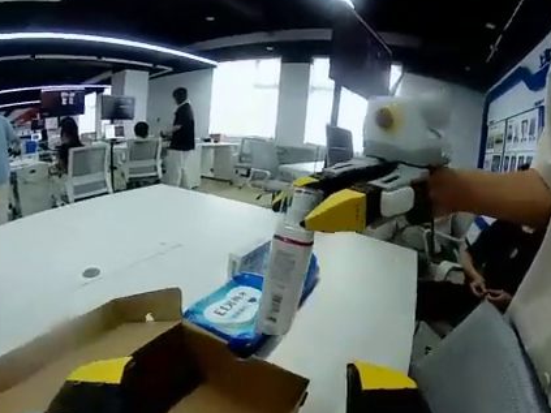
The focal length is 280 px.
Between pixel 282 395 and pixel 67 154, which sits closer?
pixel 282 395

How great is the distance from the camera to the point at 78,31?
2.563 m

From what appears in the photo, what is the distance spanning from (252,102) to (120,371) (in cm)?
536.4

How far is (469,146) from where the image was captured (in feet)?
11.007

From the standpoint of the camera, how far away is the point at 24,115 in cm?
397.6

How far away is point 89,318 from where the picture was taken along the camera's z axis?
0.296 metres

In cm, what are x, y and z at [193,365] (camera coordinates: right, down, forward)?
(-9.3, 18.5, 27.3)

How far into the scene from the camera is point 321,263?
649 millimetres

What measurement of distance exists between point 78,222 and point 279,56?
4.885m

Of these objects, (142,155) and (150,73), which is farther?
(150,73)

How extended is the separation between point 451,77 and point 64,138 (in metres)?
5.133

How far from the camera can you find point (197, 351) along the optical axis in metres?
0.263

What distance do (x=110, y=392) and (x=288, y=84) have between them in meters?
5.163

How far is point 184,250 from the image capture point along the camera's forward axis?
0.628m

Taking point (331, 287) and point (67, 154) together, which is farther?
point (67, 154)

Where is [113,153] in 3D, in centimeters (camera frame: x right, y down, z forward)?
(-204.8, -74.7, 306.6)

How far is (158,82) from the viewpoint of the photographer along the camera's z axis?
567.1 cm

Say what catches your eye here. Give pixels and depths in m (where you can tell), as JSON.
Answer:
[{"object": "clear cap", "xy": [302, 206]}, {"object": "white table", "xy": [61, 275], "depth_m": 0.429}, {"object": "blue wipes pack", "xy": [233, 309], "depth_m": 0.376}]
